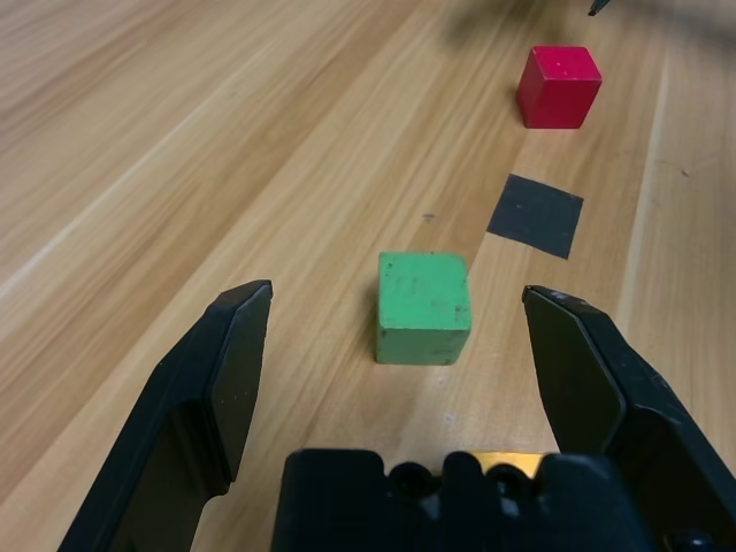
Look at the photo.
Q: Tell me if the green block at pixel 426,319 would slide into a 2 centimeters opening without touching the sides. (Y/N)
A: N
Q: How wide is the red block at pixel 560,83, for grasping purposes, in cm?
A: 5.4 centimeters
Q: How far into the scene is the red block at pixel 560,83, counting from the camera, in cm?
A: 28.9 centimeters
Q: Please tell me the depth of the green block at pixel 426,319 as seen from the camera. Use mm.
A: 191 millimeters
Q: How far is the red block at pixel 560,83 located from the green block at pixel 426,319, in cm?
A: 19.9 centimeters
